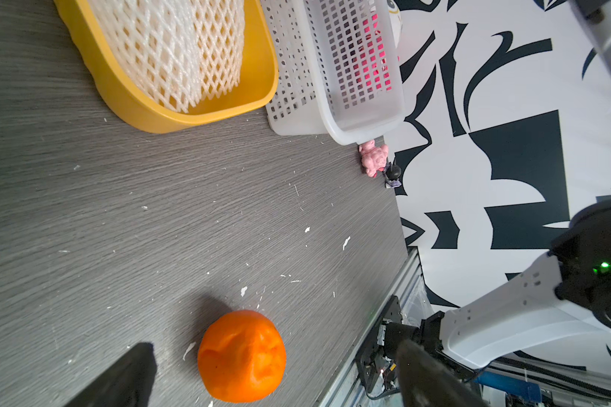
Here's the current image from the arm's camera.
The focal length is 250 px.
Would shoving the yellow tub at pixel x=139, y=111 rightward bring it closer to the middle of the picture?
yes

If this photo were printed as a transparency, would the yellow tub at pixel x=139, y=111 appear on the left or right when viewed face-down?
right

